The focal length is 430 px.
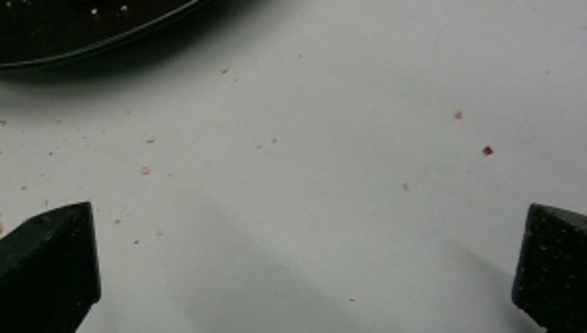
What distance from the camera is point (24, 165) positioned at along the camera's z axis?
152 millimetres

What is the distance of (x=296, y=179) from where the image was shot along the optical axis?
13.2 cm

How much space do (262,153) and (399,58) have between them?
0.197 feet

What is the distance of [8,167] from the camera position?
0.152m

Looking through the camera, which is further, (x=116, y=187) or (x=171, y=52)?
(x=171, y=52)

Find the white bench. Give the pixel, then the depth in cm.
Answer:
[399, 68], 15.2 cm

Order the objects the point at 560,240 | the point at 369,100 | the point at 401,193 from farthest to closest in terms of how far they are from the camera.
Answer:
the point at 369,100 > the point at 401,193 > the point at 560,240

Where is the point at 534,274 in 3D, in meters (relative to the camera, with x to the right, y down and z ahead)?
(0.045, 0.020, 0.083)

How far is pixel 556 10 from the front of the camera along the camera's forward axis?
15.6cm

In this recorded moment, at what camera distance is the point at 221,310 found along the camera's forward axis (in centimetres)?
11.2

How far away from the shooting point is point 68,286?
0.237 ft

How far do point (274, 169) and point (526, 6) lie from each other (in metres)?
0.109

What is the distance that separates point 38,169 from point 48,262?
0.325 feet

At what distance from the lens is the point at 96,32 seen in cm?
16.0

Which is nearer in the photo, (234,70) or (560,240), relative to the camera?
(560,240)

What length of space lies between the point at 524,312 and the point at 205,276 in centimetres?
7.9

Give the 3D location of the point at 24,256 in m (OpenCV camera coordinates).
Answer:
(-0.041, 0.014, 0.062)

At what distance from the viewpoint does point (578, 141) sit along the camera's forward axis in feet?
0.415
